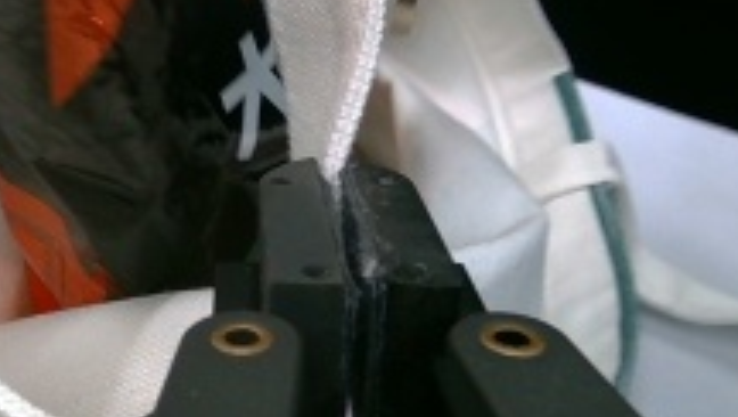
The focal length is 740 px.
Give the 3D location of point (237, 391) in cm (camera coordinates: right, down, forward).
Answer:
(-1.2, 1.6, 6.6)

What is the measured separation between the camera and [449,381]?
76mm

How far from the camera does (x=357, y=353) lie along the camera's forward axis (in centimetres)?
8.7

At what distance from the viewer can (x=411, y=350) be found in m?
0.084

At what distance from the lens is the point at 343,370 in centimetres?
8.4

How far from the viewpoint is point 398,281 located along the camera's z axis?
0.272 feet

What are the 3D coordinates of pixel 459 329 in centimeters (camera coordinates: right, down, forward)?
(0.9, 1.2, 7.8)

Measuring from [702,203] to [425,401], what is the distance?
0.277m

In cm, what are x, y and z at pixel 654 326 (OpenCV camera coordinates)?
(10.2, 4.3, 28.7)

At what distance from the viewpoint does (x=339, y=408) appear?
0.084 meters

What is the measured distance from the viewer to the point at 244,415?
63 millimetres

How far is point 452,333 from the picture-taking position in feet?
0.256

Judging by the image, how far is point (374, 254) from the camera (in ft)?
0.291
